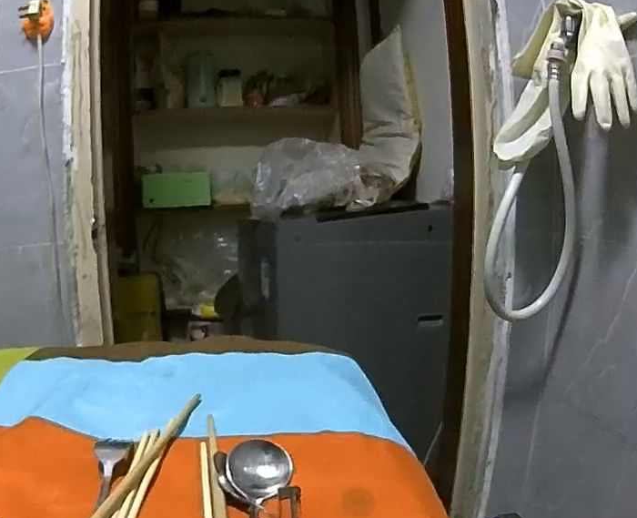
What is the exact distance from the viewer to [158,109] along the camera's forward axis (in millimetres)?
2044

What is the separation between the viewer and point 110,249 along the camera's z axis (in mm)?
982

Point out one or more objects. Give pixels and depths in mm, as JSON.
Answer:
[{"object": "spoon", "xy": [257, 501], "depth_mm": 312}, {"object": "chopsticks", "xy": [127, 505], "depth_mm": 297}, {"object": "fork", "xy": [109, 460], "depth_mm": 341}]

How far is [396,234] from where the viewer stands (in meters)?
1.357

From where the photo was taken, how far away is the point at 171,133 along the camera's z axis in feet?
6.939

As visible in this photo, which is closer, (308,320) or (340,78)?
(308,320)

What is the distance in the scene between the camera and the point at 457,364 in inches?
43.72

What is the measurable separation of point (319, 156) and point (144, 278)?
779 millimetres

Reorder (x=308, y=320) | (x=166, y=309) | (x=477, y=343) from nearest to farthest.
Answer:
(x=477, y=343) < (x=308, y=320) < (x=166, y=309)

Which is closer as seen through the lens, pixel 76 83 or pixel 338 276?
pixel 76 83

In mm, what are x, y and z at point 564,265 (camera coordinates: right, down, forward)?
(425, -3, 903)

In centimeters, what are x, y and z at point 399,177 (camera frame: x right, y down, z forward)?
(24.4, -25.0, 167.3)

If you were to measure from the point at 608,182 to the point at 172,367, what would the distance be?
0.734 meters

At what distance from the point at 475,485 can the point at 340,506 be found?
2.818ft

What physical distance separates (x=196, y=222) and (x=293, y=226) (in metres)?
0.928

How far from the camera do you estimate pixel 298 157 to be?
1481 millimetres

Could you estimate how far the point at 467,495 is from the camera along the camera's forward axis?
1071 mm

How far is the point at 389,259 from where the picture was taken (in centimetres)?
135.4
